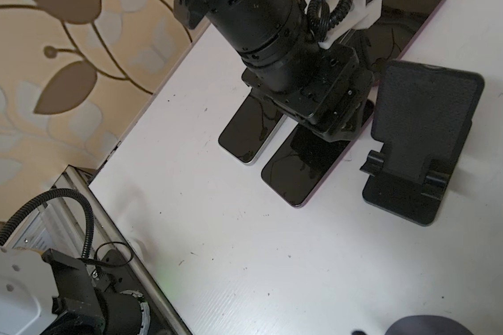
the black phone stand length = 13.6 centimeters
